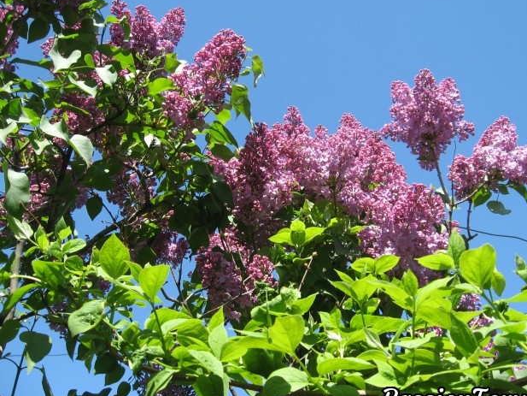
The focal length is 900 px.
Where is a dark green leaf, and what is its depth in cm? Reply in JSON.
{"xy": [283, 382], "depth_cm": 98.5}
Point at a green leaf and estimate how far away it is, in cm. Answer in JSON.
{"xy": [342, 365], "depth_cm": 100.5}
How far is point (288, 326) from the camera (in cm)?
98.2
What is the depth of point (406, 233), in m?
1.464
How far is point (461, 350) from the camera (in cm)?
98.7
